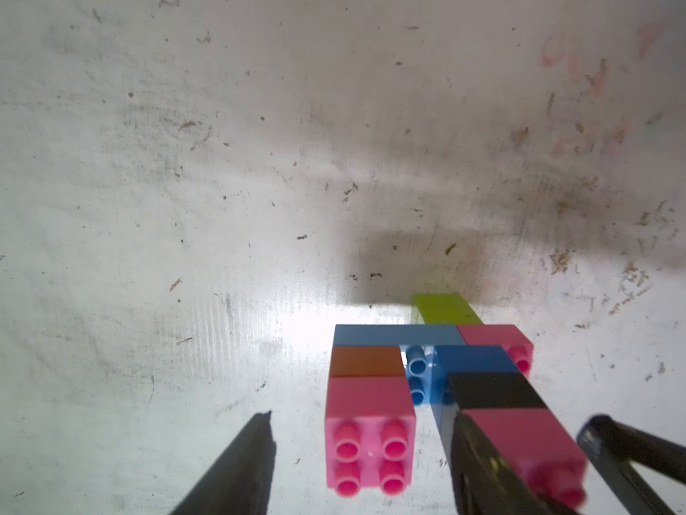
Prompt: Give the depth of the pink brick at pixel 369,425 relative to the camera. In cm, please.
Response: Looks like 10.1 cm.

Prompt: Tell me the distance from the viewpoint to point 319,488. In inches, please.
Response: 9.5 in.

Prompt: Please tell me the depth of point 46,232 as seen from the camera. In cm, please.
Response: Roughly 19.1 cm.

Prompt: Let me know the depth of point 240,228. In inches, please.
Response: Point 240,228 sits about 7.3 in away.

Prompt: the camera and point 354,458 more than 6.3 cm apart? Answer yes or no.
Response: yes

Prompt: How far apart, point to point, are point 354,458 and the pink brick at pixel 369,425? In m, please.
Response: Roughly 0.011 m.

